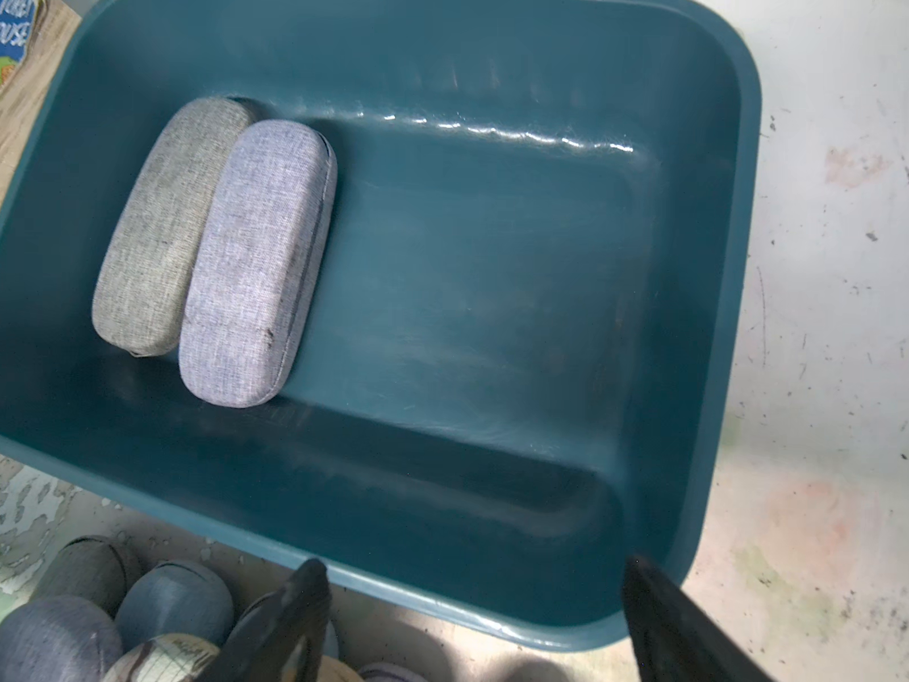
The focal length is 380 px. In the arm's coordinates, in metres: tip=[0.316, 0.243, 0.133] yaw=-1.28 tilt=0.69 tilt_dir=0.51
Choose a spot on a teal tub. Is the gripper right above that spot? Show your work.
Teal tub: at (481, 444)
Spot straight below the gripper: (500, 498)
Offset right in the picture ~ -0.010 m
Offset up in the picture ~ 0.026 m
Picture right, in the arm's axes = (cos(yaw), sin(yaw)) = (cos(-1.28), sin(-1.28)) = (0.287, -0.958)
Picture up, in the arm's axes = (-sin(yaw), cos(yaw)) = (0.958, 0.287)
Move = offset right * picture right + offset up * picture up = -0.010 * (0.287, -0.958) + 0.026 * (0.958, 0.287) = (0.022, 0.017) m
New position = tip + move = (0.316, 0.243) + (0.022, 0.017) = (0.338, 0.260) m
Distance to move = sqrt(0.022**2 + 0.017**2) = 0.028 m
Lined up (within 0.02 m)? 0.028 >= 0.02, so no
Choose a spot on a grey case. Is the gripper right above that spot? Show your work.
Grey case: at (262, 247)
Spot straight below the gripper: (500, 498)
Offset right in the picture ~ -0.125 m
Offset up in the picture ~ 0.122 m
Picture right, in the arm's axes = (cos(yaw), sin(yaw)) = (cos(-1.28), sin(-1.28)) = (0.287, -0.958)
Picture up, in the arm's axes = (-sin(yaw), cos(yaw)) = (0.958, 0.287)
Move = offset right * picture right + offset up * picture up = -0.125 * (0.287, -0.958) + 0.122 * (0.958, 0.287) = (0.081, 0.155) m
New position = tip + move = (0.316, 0.243) + (0.081, 0.155) = (0.397, 0.398) m
Distance to move = sqrt(0.081**2 + 0.155**2) = 0.175 m
Lined up (within 0.02 m)? 0.175 >= 0.02, so no
